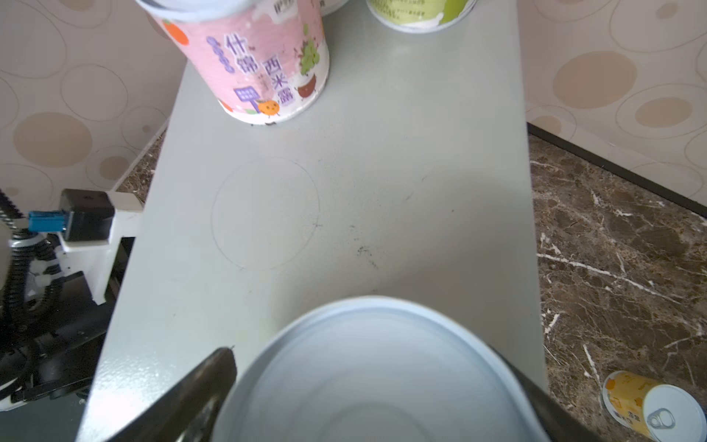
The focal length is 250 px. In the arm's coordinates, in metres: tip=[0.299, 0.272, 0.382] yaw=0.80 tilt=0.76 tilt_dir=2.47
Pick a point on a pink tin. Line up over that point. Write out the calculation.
Pink tin: pixel (263, 65)
Spot straight below the gripper: (354, 349)
Offset right in the picture ≈ -0.038 m
Offset up in the picture ≈ 0.117 m
Picture right, in the arm's axes = (cos(yaw), sin(yaw)) = (cos(0.80), sin(0.80)) = (0.697, 0.717)
Picture up, in the arm's axes = (-sin(yaw), cos(yaw)) = (-0.717, 0.697)
Move = offset right * picture right + offset up * picture up = -0.038 * (0.697, 0.717) + 0.117 * (-0.717, 0.697) = (-0.110, 0.054) m
New position = tip + move = (0.299, 0.272) + (-0.110, 0.054) = (0.189, 0.326) m
Length of the move = sqrt((-0.110)^2 + 0.054^2) = 0.123 m
Lined up already (within 0.02 m)? 0.123 >= 0.02, so no
